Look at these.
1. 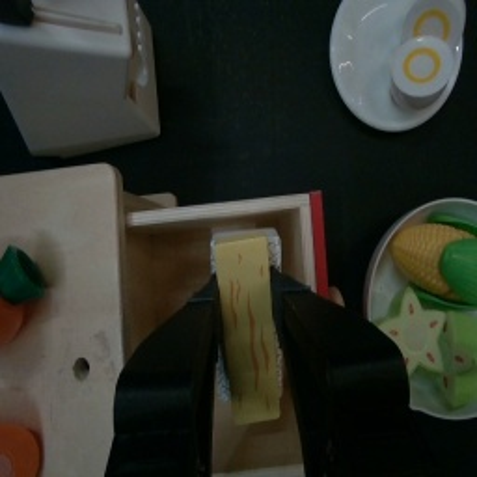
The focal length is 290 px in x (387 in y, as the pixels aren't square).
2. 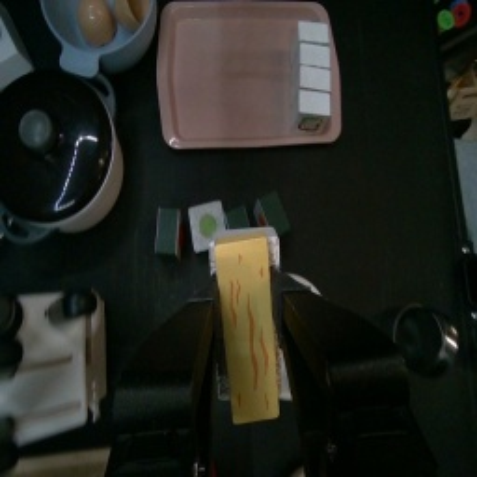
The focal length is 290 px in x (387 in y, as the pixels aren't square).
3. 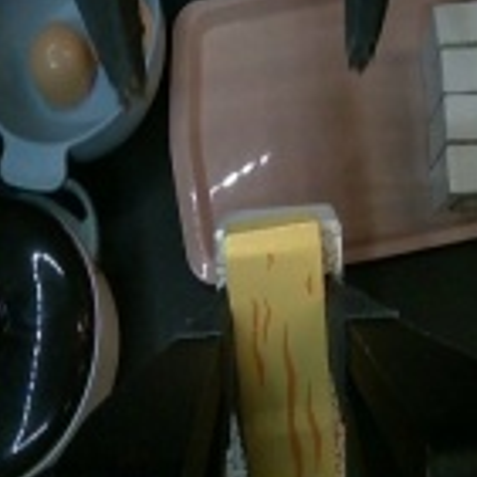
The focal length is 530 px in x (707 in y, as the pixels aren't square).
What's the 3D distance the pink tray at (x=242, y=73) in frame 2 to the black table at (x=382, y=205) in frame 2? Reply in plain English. A string stretched from the pink tray at (x=242, y=73) in frame 2 to the black table at (x=382, y=205) in frame 2 would measure 25.1 centimeters.
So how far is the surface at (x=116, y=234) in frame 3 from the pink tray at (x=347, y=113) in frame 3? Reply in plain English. Straight-line distance, the surface at (x=116, y=234) in frame 3 to the pink tray at (x=347, y=113) in frame 3: 18.6 centimeters.
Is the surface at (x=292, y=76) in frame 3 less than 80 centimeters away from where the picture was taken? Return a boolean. true
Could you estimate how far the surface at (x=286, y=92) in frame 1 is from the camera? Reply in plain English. The distance from the camera to the surface at (x=286, y=92) in frame 1 comes out to 28.4 centimeters.
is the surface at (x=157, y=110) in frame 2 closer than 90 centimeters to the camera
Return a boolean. true
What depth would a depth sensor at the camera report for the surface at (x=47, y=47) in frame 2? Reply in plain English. The distance from the camera to the surface at (x=47, y=47) in frame 2 comes out to 41.1 centimeters.
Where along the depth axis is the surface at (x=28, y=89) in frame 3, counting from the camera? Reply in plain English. Looking through the camera, the surface at (x=28, y=89) in frame 3 is about 41.7 centimeters away.
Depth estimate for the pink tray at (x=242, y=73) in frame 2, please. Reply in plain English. The z-distance from the camera to the pink tray at (x=242, y=73) in frame 2 is 42.8 centimeters.
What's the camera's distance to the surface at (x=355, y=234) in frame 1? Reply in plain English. The distance from the camera to the surface at (x=355, y=234) in frame 1 comes out to 28.1 centimeters.
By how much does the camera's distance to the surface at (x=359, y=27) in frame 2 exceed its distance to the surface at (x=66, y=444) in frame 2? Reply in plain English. The depth offset of the surface at (x=359, y=27) in frame 2 relative to the surface at (x=66, y=444) in frame 2 is 11.8 centimeters.
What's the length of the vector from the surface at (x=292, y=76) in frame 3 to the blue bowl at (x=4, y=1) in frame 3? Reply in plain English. The distance of the surface at (x=292, y=76) in frame 3 from the blue bowl at (x=4, y=1) in frame 3 is about 22.4 centimeters.
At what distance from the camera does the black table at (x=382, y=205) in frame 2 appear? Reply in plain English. The depth of the black table at (x=382, y=205) in frame 2 is 42.4 centimeters.
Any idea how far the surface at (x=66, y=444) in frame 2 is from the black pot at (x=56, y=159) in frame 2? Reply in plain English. The direct distance between the surface at (x=66, y=444) in frame 2 and the black pot at (x=56, y=159) in frame 2 works out to 25.0 centimeters.
